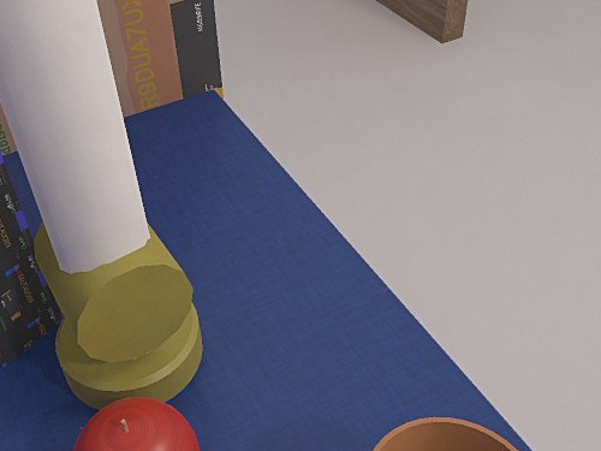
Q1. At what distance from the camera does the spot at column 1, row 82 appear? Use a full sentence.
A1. The distance between the camera and the spot at column 1, row 82 comes out to 0.34m.

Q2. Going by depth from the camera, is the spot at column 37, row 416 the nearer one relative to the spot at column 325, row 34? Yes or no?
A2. yes

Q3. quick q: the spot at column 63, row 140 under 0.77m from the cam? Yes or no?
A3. yes

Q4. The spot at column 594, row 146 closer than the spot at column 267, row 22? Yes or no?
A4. yes

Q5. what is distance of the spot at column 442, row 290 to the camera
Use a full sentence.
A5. Relative to the camera, the spot at column 442, row 290 sits at a depth of 1.41m.

